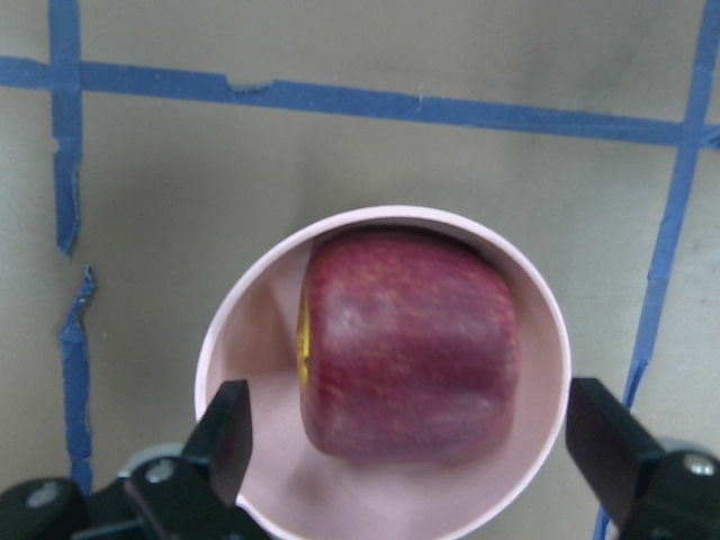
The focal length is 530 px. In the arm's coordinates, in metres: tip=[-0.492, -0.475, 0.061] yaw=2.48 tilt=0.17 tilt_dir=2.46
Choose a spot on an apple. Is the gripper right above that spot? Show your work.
Apple: pixel (408, 349)
Spot straight below the gripper: (401, 385)
Error right in the image ≈ 0.002 m
Error up in the image ≈ 0.012 m
Image right, in the arm's axes = (cos(yaw), sin(yaw)) = (cos(2.48), sin(2.48)) = (-0.789, 0.614)
Image up, in the arm's axes = (-sin(yaw), cos(yaw)) = (-0.614, -0.789)
Move = error right · image right + error up · image up = 0.002 · (-0.789, 0.614) + 0.012 · (-0.614, -0.789) = (-0.009, -0.008) m
Goal = tip + move = (-0.492, -0.475) + (-0.009, -0.008) = (-0.501, -0.483) m
Length of the move = √((-0.009)² + (-0.008)²) = 0.012 m
Lined up (within 0.02 m)? 0.012 < 0.02, so yes
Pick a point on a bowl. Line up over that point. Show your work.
Bowl: pixel (304, 494)
Spot straight below the gripper: (401, 385)
Error right in the image ≈ -0.033 m
Error up in the image ≈ -0.057 m
Image right, in the arm's axes = (cos(yaw), sin(yaw)) = (cos(2.48), sin(2.48)) = (-0.789, 0.614)
Image up, in the arm's axes = (-sin(yaw), cos(yaw)) = (-0.614, -0.789)
Move = error right · image right + error up · image up = -0.033 · (-0.789, 0.614) + (-0.057) · (-0.614, -0.789) = (0.061, 0.025) m
Goal = tip + move = (-0.492, -0.475) + (0.061, 0.025) = (-0.431, -0.450) m
Length of the move = √(0.061² + 0.025²) = 0.066 m
Lined up before moving (within 0.02 m)? 0.066 ≥ 0.02, so no
